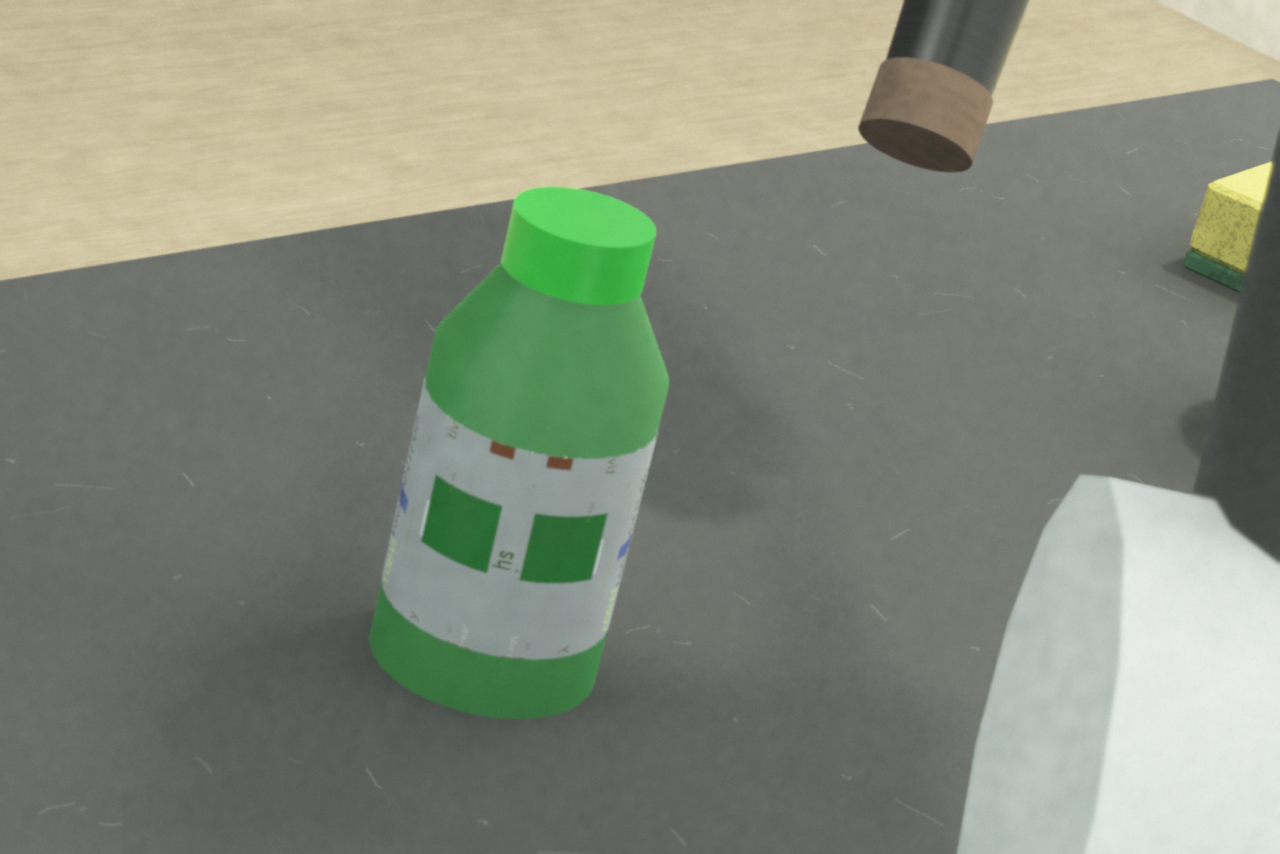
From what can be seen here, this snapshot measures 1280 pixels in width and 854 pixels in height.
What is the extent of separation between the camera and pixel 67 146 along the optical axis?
2.801 metres

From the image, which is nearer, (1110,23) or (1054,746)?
(1054,746)

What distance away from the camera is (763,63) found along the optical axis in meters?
3.461

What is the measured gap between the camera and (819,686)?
0.717 metres

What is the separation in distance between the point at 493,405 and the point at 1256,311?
27.5cm

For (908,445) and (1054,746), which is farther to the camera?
(908,445)

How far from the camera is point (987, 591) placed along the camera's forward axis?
780mm

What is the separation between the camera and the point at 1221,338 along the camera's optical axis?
3.198ft

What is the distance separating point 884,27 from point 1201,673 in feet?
11.038

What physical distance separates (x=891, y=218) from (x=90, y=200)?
1790 mm

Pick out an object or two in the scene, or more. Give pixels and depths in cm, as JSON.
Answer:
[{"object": "bottle", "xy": [526, 466], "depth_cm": 64.7}]

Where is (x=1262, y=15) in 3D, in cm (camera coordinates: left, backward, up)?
(-77.8, -394.3, 51.5)

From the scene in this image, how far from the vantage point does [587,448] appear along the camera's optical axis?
64.7cm

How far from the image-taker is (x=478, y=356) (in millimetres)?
646

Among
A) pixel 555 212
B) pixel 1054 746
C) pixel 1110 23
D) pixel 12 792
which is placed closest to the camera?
pixel 1054 746

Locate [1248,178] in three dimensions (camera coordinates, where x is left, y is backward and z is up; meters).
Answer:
(-0.198, -1.024, 0.081)

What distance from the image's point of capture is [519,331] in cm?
64.4

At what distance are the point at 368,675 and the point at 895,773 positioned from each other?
117mm
